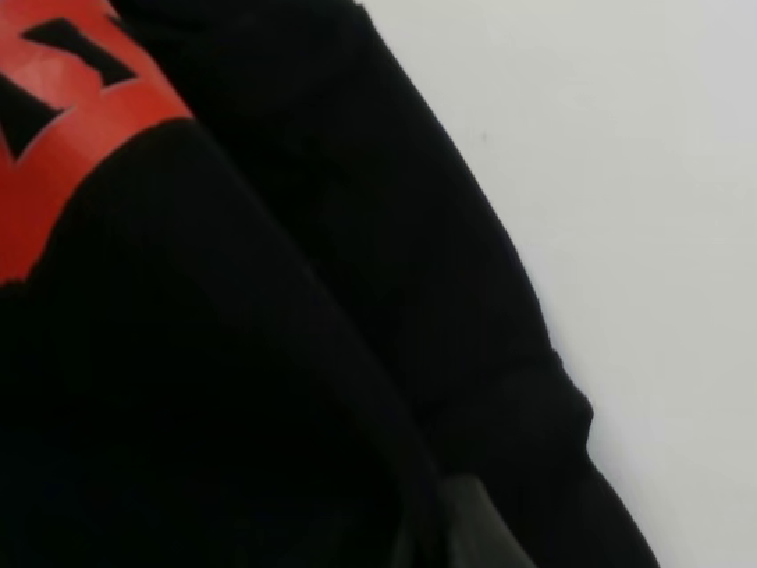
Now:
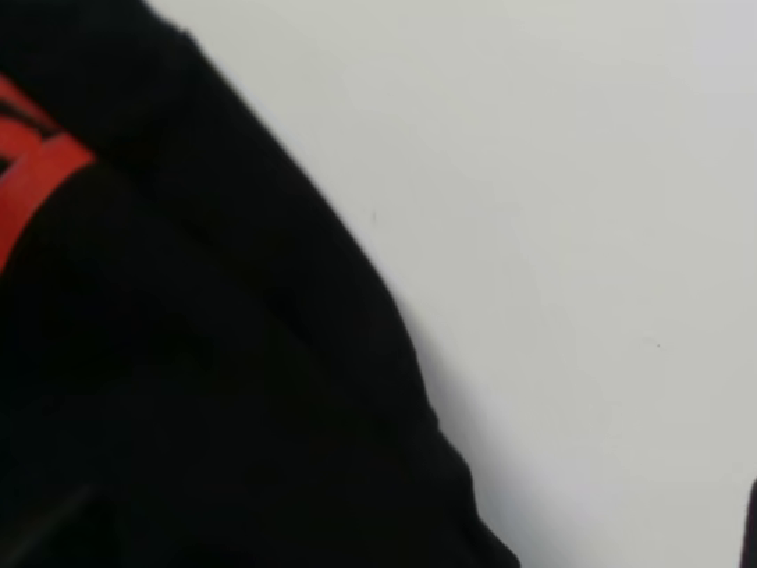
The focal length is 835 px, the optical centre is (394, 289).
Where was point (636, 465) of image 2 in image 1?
[650, 383]
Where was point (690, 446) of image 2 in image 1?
[699, 379]
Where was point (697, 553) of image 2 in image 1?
[684, 466]
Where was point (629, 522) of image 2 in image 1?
[634, 427]
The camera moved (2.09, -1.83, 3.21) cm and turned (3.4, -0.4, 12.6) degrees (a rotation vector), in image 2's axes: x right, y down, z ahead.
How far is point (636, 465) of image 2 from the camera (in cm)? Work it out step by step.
In image 1: (650, 383)
Lens distortion: small
Corrected for the turn = (650, 383) rotated by (-3.4, 0.4, -12.6) degrees = (678, 374)
Disparity in y = 374 − 465 = -91 px
Pixels from centre = 374 − 289 = 85 px
Depth = (focal length × move down − pixels from centre × move ahead) ÷ disparity = (835 × (-1.83) − 85 × 3.21) ÷ (-91) = (-1528.05 − 272.85) ÷ (-91) = -1800.9 ÷ (-91) = 19.8 cm
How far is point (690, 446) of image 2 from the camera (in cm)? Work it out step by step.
In image 1: (699, 379)
Lens distortion: small
Corrected for the turn = (699, 379) rotated by (-3.4, 0.4, -12.6) degrees = (725, 359)
Disparity in y = 359 − 446 = -87 px
Pixels from centre = 359 − 289 = 70 px
Depth = (focal length × move down − pixels from centre × move ahead) ÷ disparity = (835 × (-1.83) − 70 × 3.21) ÷ (-87) = (-1528.05 − 224.7) ÷ (-87) = -1752.75 ÷ (-87) = 20.1 cm
